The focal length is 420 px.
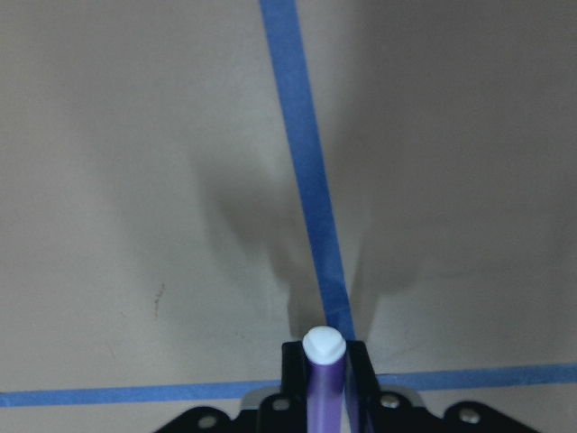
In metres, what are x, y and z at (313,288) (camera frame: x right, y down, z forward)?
(0.008, 0.026, 0.157)

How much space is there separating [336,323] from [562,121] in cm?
10.1

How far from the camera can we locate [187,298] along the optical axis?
6.52 inches

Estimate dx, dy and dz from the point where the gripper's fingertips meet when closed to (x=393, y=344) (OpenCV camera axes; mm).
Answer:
(28, -8, 3)

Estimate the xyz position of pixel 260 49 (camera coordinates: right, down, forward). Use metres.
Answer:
(-0.009, -0.050, 0.123)

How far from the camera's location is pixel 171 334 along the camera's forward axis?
0.175 metres

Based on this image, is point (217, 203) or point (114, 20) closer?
point (114, 20)

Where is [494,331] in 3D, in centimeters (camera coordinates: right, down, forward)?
(7.6, 4.2, 15.6)

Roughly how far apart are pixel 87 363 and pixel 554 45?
0.697ft

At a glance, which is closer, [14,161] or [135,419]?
[14,161]

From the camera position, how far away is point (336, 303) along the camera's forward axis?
15.9 cm

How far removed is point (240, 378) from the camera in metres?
0.180

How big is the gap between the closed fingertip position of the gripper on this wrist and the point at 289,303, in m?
0.028

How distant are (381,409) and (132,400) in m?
0.133

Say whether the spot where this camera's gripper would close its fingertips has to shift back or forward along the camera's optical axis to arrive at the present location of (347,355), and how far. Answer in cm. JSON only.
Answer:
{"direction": "back", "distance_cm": 1.9}

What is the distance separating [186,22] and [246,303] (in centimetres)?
10.1

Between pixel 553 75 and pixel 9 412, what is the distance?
0.895 ft

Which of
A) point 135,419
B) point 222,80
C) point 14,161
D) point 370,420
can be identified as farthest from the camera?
point 135,419

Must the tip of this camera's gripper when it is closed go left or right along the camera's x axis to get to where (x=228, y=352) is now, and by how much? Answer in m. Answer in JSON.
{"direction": "left", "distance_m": 0.039}

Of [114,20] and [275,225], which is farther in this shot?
[275,225]

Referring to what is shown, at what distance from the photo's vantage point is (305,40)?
121 mm

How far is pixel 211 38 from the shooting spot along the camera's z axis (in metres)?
0.124

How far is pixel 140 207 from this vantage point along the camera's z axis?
15.1cm

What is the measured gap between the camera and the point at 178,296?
0.166 m

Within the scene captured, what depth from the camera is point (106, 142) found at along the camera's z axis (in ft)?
0.464

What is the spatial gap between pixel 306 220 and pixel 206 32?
0.067 m

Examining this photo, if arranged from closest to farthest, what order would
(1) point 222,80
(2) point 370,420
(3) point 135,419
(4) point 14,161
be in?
(2) point 370,420
(1) point 222,80
(4) point 14,161
(3) point 135,419
